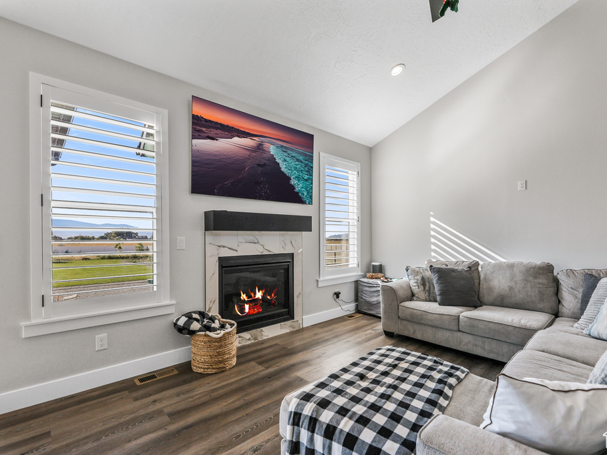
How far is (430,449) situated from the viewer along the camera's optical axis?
3.03 feet

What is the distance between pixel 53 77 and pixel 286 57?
72.3 inches

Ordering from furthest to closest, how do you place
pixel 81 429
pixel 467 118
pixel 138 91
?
pixel 467 118 > pixel 138 91 > pixel 81 429

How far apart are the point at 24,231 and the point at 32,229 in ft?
0.16

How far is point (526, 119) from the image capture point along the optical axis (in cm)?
352

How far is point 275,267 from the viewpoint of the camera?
364 cm

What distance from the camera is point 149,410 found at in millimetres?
2075

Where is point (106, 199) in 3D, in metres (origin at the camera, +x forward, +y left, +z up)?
(2.40, 1.54, 0.22)

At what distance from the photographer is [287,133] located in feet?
12.3

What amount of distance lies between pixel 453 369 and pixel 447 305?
174 cm

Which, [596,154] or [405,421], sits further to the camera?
[596,154]

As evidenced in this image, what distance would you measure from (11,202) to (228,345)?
74.5 inches

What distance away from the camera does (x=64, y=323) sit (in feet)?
7.24

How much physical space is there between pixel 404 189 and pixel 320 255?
1601 millimetres

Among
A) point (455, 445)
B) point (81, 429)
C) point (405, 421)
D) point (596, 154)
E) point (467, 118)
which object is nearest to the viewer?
point (455, 445)

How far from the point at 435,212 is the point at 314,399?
3480mm

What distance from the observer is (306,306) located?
13.0 ft

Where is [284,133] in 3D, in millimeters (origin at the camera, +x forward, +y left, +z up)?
(3712, 227, 1114)

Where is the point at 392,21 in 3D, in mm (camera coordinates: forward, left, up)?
(2771, -763, 1792)

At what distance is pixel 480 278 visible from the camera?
351 centimetres

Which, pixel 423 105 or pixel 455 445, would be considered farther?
pixel 423 105

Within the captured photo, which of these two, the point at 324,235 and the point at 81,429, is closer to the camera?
the point at 81,429

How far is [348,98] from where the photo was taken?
3.69m
